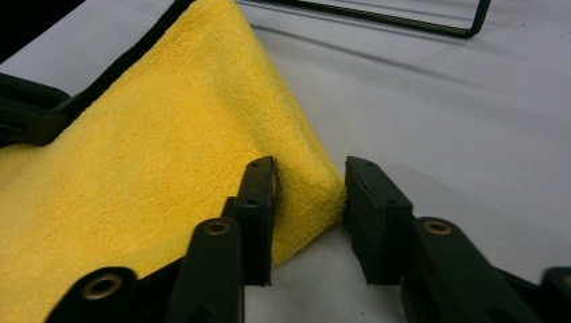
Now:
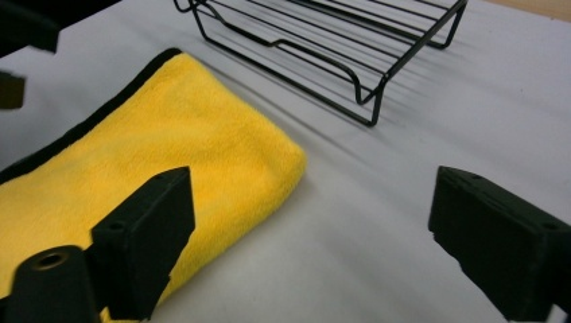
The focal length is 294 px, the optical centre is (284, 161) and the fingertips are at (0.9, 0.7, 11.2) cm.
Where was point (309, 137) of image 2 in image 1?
[380, 70]
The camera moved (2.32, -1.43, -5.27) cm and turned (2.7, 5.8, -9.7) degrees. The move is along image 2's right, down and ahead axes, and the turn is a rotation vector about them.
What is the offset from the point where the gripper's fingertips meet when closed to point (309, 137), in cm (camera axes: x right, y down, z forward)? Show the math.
Match in image 1: (380, 70)
Lens distortion: small
With the camera's turn undone = (380, 70) rotated by (-2.7, -5.8, 9.7) degrees = (359, 102)
Disparity in x = 359 - 309 = 50 px
Pixels from centre = 359 - 284 = 75 px
Depth = (focal length * move right - pixels from centre * move ahead) / disparity = (294 * 2.32 - 75 * (-5.27)) / 50 = (682.08 - (-395.25)) / 50 = 1077.33 / 50 = 21.5 cm
Right of the camera = (x - centre x) * depth / focal length = (309 - 284) * 21.5 / 294 = 1.8 cm
Down from the camera = (y - centre y) * depth / focal length = (137 - 161) * 21.5 / 294 = -1.8 cm
From the fingertips = (right, down, depth) - fingertips = (1.8, -1.8, 21.5) - (0.9, 0.7, 11.2) = (0.9, -2.5, 10.3) cm
If I closed now, would that point be between the fingertips? no
